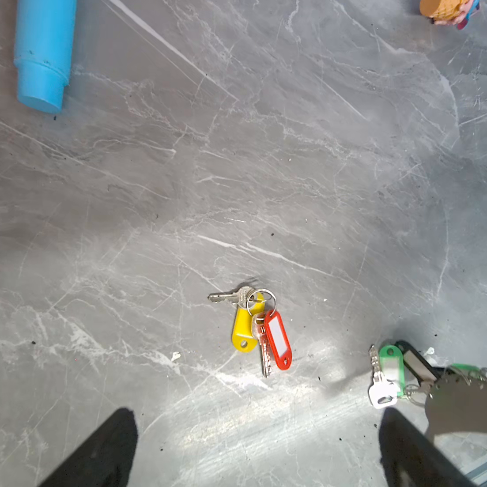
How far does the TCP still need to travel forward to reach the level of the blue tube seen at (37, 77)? 6.4 inches.
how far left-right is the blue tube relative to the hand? 5.5 inches left.
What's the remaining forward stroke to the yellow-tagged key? 5.2 inches.
